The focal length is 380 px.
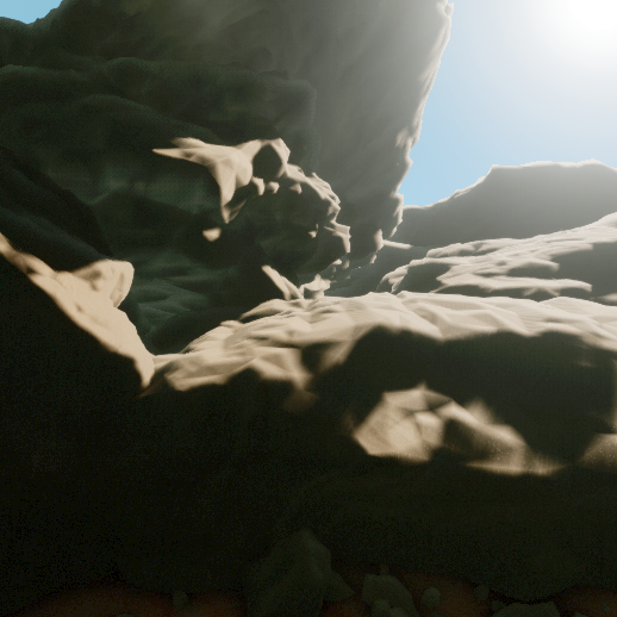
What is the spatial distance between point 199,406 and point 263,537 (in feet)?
8.65

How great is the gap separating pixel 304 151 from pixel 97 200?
28.4 feet

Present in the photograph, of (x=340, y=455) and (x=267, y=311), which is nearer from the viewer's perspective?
(x=340, y=455)

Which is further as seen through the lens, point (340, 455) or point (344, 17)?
point (344, 17)

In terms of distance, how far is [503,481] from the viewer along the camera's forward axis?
6103 millimetres

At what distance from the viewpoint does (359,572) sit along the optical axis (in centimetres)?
674

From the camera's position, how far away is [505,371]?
8.11 meters

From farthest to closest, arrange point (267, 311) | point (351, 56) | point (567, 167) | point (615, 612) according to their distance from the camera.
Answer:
point (567, 167) > point (351, 56) > point (267, 311) > point (615, 612)

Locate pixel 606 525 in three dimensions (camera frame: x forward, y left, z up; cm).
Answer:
(636, -485, -355)

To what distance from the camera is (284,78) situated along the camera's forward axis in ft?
51.2

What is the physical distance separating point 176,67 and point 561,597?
18.0 meters

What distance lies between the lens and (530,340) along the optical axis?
28.5ft

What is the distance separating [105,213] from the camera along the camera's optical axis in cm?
1117

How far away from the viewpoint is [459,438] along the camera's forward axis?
6.61 meters

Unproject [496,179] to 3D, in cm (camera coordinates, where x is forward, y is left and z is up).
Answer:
(4437, -2140, 1475)

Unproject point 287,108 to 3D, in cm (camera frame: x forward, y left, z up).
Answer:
(1379, 77, 720)

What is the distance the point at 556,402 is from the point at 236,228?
10.5 metres

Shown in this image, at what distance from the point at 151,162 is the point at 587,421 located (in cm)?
1052

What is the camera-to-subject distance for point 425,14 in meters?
23.3

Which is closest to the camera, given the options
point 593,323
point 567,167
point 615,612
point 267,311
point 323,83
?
point 615,612

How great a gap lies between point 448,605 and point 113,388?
673 centimetres

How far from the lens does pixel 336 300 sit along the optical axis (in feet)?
33.9
